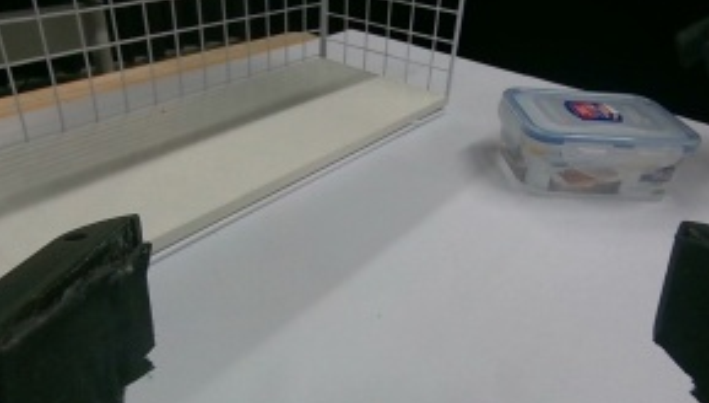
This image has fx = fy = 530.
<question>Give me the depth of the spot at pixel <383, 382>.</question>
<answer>230 mm</answer>
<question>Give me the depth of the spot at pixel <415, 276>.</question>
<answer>294 mm</answer>
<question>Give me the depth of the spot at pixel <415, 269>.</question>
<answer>300 mm</answer>
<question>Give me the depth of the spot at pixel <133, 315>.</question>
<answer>82 mm</answer>
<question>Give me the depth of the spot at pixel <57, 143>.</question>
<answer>366 mm</answer>
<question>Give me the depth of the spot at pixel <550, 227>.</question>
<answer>348 mm</answer>
